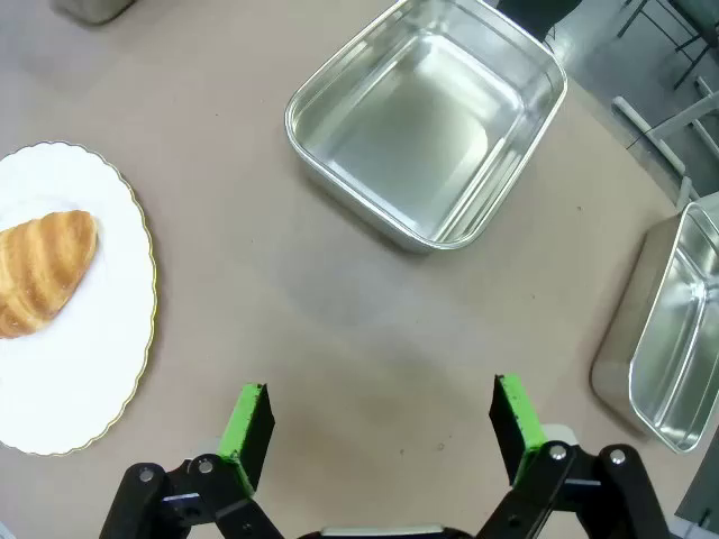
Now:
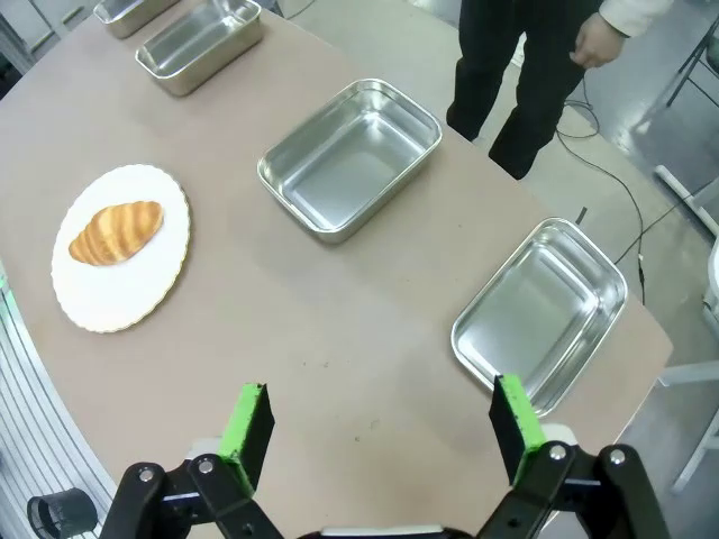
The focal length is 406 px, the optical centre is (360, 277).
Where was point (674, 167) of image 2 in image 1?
[631, 99]
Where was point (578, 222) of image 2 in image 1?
hidden
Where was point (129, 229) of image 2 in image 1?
[44, 272]
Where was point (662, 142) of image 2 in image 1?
[616, 72]
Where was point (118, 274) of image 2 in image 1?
[40, 349]
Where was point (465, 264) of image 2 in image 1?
[593, 260]
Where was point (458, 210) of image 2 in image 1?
[572, 183]
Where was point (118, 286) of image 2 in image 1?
[48, 373]
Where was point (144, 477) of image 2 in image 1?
on the gripper
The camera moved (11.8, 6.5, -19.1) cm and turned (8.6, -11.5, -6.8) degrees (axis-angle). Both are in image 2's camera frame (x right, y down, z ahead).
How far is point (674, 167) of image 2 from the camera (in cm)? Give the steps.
Match in image 1: (631, 99)
Lens distortion: too large to triangulate
Estimated depth: about 141.6 cm
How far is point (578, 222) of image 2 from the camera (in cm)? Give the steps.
Match in image 1: hidden, so can't triangulate
Estimated depth: about 137.1 cm
